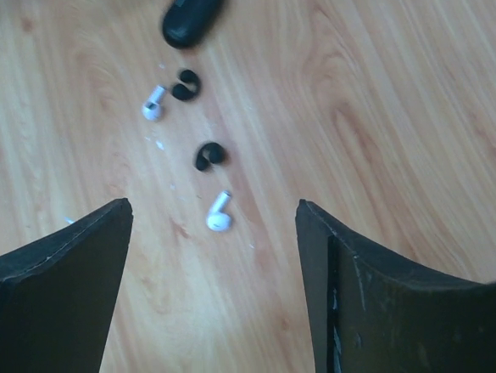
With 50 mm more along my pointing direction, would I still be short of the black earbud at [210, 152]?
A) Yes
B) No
A) Yes
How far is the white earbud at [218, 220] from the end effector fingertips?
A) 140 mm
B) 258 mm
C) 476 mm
A) 140 mm
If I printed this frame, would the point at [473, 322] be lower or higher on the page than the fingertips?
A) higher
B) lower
B) lower
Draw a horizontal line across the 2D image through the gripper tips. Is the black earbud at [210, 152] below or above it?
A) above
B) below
A) above
